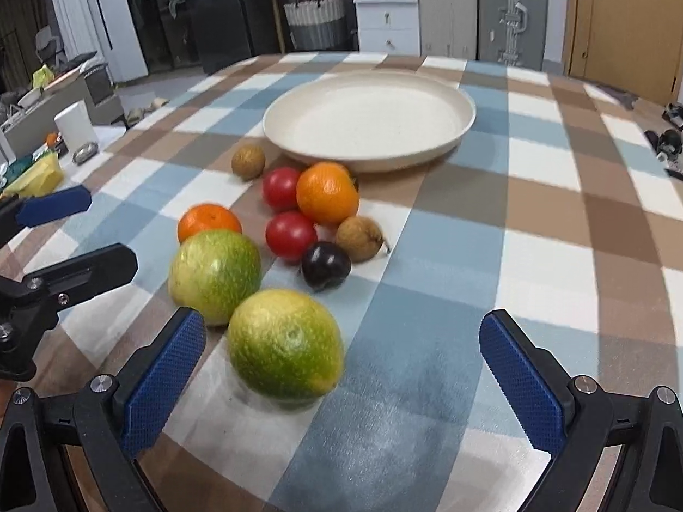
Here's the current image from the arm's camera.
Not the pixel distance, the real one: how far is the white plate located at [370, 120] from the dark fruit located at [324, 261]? roughly 8.9 inches
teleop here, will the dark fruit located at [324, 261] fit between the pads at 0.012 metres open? no
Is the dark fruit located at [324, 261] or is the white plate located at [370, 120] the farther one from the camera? the white plate
